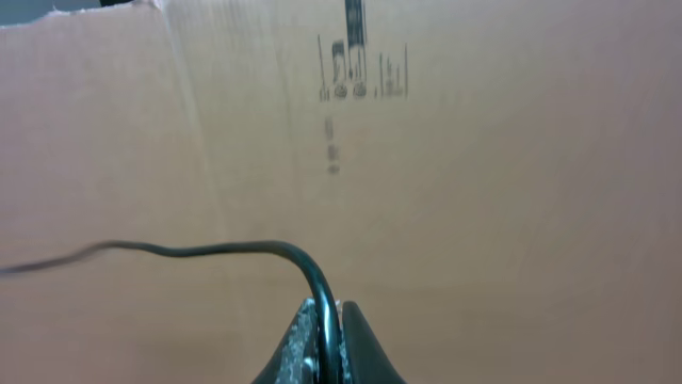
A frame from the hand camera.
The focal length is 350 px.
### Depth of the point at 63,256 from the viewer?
Roughly 24.8 in.

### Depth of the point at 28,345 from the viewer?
Roughly 29.5 in.

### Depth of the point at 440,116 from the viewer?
Roughly 16.8 in.

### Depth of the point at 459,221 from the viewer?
Roughly 18.8 in.

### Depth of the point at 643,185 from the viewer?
Roughly 16.4 in.

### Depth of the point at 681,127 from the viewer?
Roughly 15.2 in.

